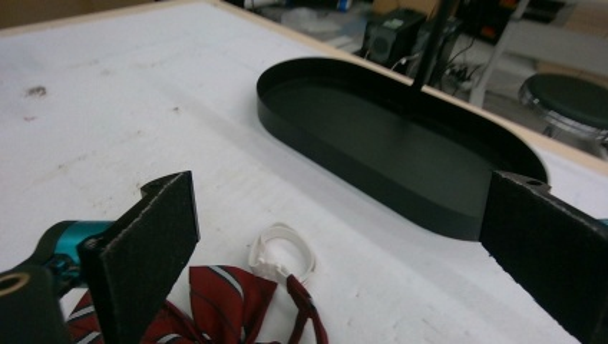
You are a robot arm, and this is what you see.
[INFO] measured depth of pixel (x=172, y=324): 17.9 centimetres
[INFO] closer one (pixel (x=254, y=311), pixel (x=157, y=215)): pixel (x=157, y=215)
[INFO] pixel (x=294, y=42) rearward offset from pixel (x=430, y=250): 25.8 centimetres
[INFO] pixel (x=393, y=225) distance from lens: 25.0 centimetres
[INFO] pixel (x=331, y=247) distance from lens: 23.0 centimetres
